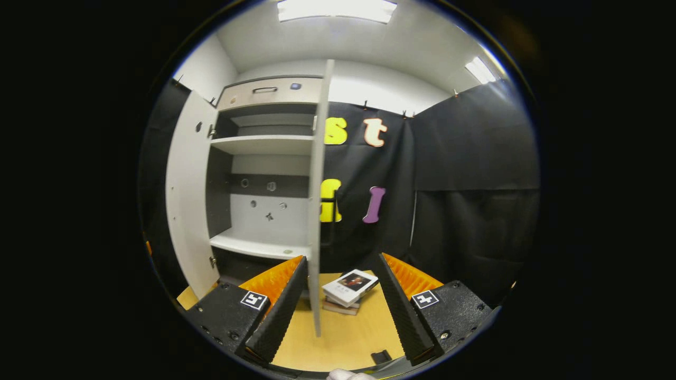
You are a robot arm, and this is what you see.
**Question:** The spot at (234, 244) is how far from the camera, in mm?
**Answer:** Somewhere near 603mm.

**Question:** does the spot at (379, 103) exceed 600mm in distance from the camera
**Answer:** yes

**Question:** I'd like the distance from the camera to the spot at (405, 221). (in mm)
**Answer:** The spot at (405, 221) sits about 1125mm away.

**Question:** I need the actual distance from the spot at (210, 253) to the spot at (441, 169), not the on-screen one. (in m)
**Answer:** They're about 1.373m apart.

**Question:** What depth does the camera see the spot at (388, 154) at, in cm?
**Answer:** The camera is 113.9cm from the spot at (388, 154).

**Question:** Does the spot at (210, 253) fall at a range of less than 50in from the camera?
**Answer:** yes

